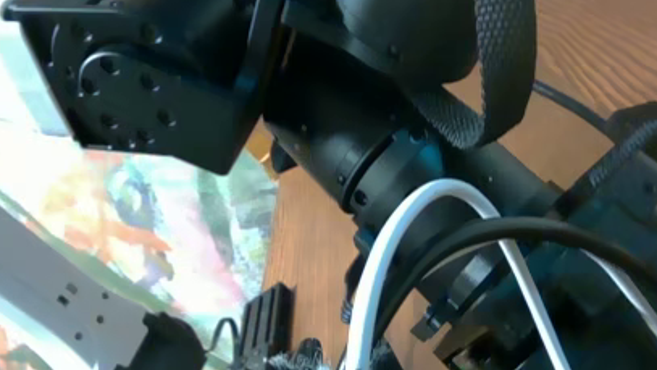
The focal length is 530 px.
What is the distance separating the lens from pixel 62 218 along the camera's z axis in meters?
1.048

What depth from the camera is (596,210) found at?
14.1 centimetres

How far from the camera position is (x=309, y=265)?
65.1 centimetres

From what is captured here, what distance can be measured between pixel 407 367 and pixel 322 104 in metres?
0.311

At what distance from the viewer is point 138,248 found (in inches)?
42.43

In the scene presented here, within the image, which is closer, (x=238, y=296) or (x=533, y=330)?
(x=533, y=330)

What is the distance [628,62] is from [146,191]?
2.738 feet

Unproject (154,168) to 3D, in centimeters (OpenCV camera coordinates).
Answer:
(-33.0, -3.0, 99.7)

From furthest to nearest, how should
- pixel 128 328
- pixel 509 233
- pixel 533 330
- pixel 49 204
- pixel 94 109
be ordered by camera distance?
pixel 49 204 > pixel 128 328 > pixel 94 109 > pixel 533 330 > pixel 509 233

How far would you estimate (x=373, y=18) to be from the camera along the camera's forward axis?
138 mm

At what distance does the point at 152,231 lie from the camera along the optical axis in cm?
106.1

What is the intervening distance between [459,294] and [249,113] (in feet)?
0.272

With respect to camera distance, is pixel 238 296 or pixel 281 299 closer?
pixel 281 299

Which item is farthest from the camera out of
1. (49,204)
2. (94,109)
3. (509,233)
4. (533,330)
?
(49,204)

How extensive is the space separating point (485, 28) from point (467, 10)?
0.015 metres

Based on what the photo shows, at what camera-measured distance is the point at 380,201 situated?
16.0cm

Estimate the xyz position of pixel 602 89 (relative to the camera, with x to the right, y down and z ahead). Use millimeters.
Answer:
(263, -91, 501)

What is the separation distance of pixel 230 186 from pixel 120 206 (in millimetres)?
227

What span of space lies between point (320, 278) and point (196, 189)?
19.02 inches

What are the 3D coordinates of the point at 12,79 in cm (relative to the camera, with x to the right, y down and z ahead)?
(-10.0, -3.3, 16.6)

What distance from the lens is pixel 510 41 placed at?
0.120m

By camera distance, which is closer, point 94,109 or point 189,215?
point 94,109

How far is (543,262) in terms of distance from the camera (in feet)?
0.456
